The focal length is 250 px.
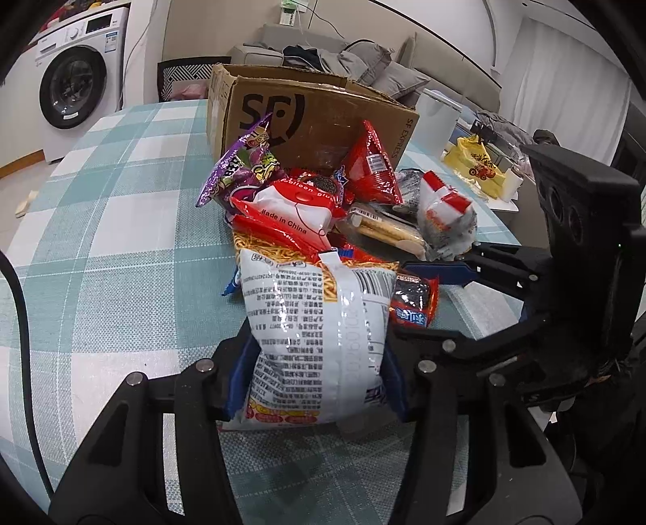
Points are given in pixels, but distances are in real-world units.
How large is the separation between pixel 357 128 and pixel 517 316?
1.095ft

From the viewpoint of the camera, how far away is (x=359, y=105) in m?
0.241

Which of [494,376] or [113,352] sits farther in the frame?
[113,352]

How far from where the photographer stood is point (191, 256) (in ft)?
0.659

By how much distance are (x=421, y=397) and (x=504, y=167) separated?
5.147 ft

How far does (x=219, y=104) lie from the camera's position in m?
0.235

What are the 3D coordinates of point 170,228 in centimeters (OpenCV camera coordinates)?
(-14.4, -2.4, 21.5)

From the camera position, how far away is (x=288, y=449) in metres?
0.120

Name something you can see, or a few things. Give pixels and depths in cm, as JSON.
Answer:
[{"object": "noodle-snack bag", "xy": [319, 335], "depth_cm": 8.6}]

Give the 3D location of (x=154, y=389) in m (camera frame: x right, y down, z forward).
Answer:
(-0.056, 0.048, 0.063)

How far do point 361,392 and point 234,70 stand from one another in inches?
16.85

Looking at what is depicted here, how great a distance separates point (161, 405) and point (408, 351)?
0.303 ft

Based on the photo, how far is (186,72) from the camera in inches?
60.54

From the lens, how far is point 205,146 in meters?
0.338

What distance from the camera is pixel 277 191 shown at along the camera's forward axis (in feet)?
0.615

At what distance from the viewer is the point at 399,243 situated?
241 millimetres

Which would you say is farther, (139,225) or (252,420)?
(139,225)
